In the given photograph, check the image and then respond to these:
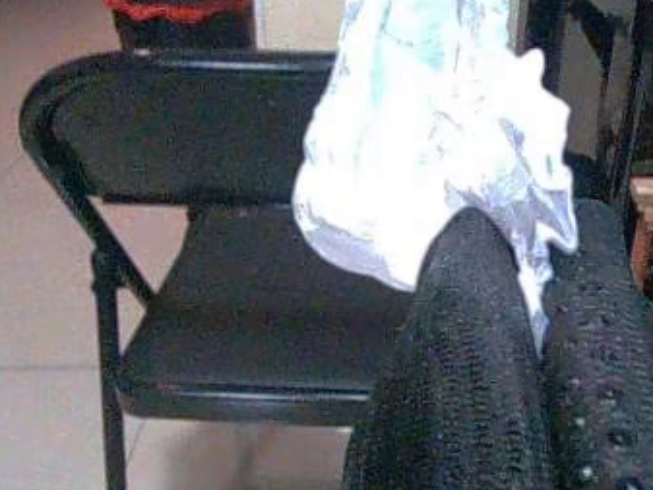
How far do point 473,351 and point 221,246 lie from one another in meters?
0.88

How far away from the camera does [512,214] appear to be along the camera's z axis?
0.08 meters

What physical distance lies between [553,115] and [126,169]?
605 millimetres

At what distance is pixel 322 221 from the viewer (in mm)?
126

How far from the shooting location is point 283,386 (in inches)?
29.42

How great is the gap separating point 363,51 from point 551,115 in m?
0.04

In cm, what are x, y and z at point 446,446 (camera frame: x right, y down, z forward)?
(0.9, 1.5, 6.1)

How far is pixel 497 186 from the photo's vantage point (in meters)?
0.09

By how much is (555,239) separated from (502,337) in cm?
1.7

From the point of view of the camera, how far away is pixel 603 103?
0.90 metres

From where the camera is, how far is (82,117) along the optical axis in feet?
2.02

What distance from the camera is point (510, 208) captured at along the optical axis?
8.5 cm

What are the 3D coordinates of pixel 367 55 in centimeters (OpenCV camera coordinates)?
(0.6, -3.0, 12.4)

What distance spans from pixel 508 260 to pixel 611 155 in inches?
34.88

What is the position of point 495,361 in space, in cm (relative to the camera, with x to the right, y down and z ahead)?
(1.4, 1.0, 6.5)

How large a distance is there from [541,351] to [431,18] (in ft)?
0.23

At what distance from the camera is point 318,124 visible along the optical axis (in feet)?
0.43

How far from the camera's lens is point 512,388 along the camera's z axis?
0.06 meters
